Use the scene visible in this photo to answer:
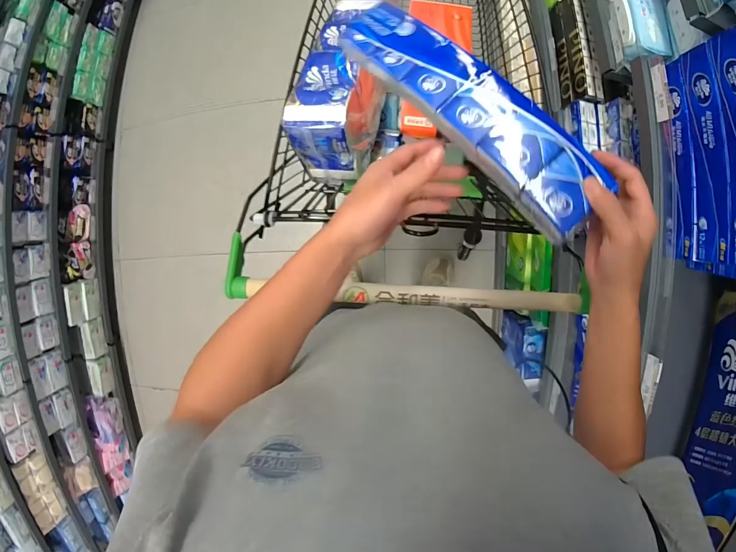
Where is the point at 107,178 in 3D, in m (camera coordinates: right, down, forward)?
(-1.180, -0.461, 1.397)

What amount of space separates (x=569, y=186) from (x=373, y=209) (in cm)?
17.7

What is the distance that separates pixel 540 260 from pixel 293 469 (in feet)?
3.280

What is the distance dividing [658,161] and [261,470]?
0.676 m

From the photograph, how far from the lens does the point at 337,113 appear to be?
0.564 meters

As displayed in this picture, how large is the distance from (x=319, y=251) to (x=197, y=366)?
157 millimetres

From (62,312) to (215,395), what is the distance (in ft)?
4.392

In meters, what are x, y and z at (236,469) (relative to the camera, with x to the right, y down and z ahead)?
(-0.083, 0.117, 0.204)

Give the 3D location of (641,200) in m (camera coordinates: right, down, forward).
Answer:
(0.237, -0.071, 0.268)

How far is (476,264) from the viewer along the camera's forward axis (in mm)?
1415

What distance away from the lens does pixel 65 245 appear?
1203mm

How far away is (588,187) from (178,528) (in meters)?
0.383

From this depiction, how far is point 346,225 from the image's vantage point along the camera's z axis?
1.114 ft

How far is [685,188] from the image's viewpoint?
0.416 m

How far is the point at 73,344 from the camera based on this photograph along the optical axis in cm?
121.4

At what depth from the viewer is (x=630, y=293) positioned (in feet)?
0.930

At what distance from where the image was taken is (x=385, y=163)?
36.2 centimetres

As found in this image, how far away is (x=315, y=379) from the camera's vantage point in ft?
1.034
